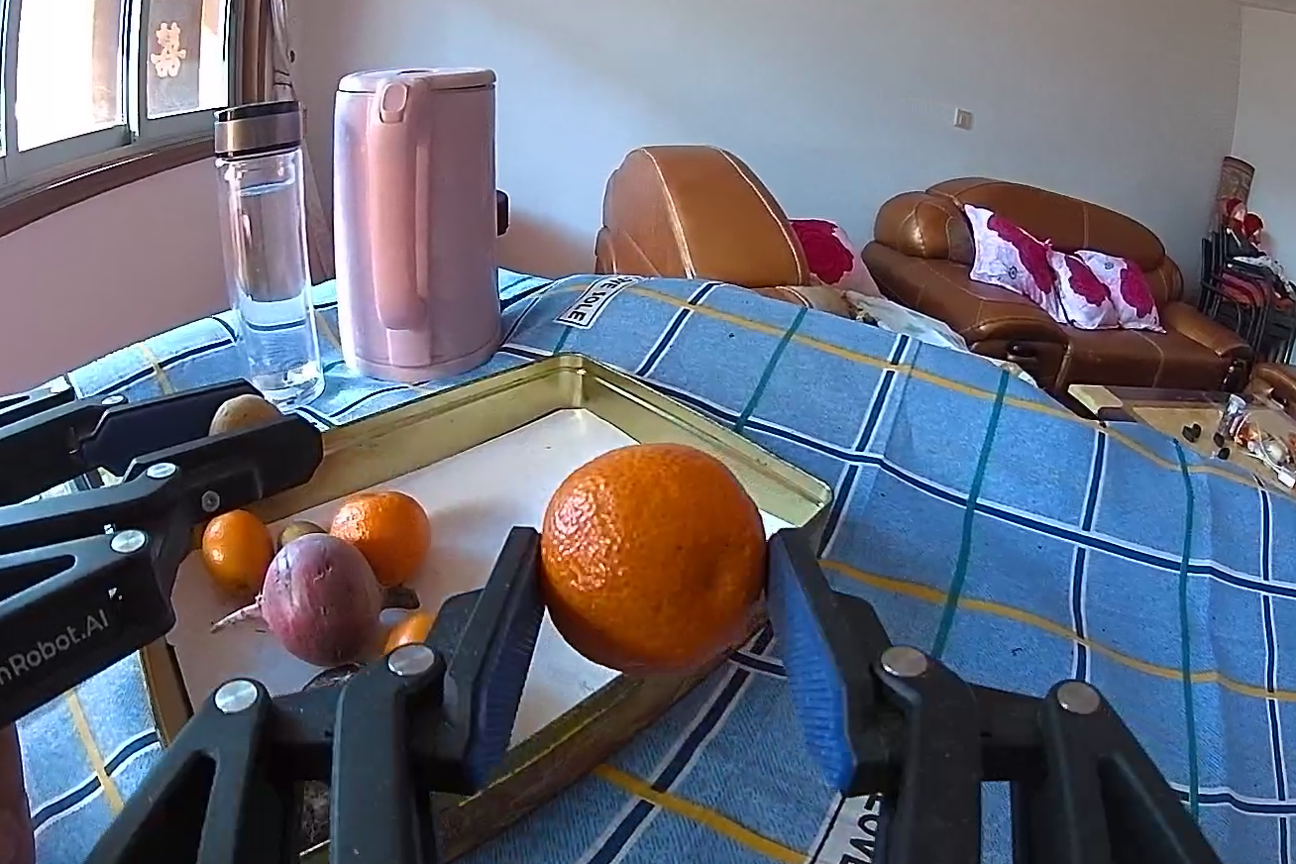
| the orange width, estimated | 0.042 m |
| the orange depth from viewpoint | 0.103 m |
